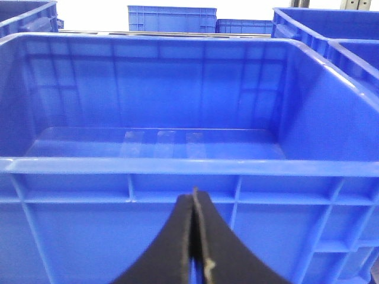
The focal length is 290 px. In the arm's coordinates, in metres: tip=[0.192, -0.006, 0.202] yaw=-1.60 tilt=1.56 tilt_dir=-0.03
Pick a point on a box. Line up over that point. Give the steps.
Box: at (119, 166)
Spot straight below the gripper: (194, 246)
Gap right in the image ≈ -0.045 m
Gap up in the image ≈ 0.060 m
Image right, in the arm's axes = (cos(yaw), sin(yaw)) = (cos(-1.60), sin(-1.60)) = (-0.029, -1.000)
Image up, in the arm's axes = (-sin(yaw), cos(yaw)) = (1.000, -0.029)
Move = gap right × image right + gap up × image up = -0.045 × (-0.029, -1.000) + 0.060 × (1.000, -0.029) = (0.061, 0.043) m
Goal = tip + move = (0.192, -0.006) + (0.061, 0.043) = (0.253, 0.037) m
Distance to move = √(0.061² + 0.043²) = 0.075 m
Already lined up (within 0.02 m)? 0.075 ≥ 0.02, so no
